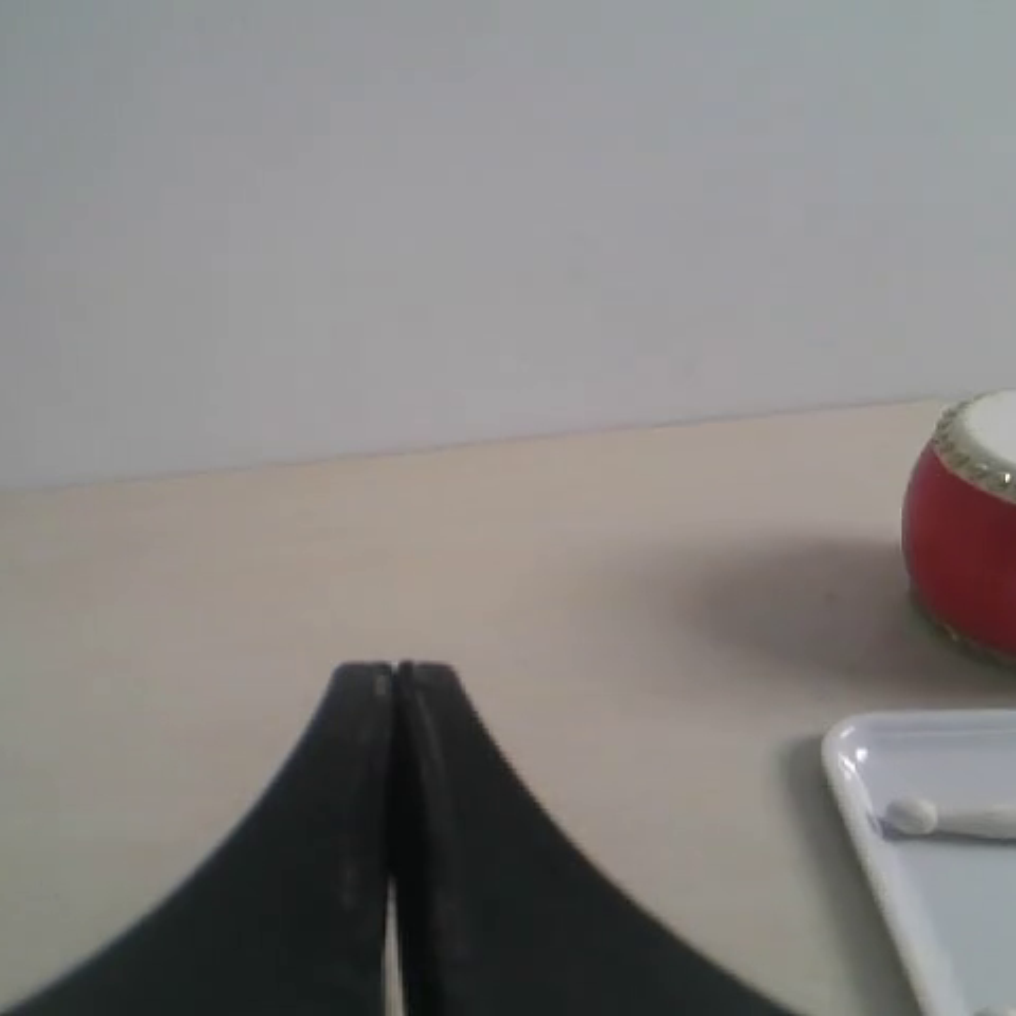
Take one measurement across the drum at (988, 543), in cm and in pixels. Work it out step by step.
True size ≈ 12.8 cm
Opposite edges: (988, 394), (988, 652)
Size in pixels = 652 - 394 = 258 px
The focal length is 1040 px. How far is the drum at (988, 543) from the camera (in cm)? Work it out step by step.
Depth = focal length × true size / size in pixels = 1040 × 12.8 / 258 = 51.6 cm
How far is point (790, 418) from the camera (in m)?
0.751
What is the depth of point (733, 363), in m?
0.736
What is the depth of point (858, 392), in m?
0.752
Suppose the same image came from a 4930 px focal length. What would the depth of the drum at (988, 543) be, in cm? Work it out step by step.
Depth = focal length × true size / size in pixels = 4930 × 12.8 / 258 = 244.6 cm
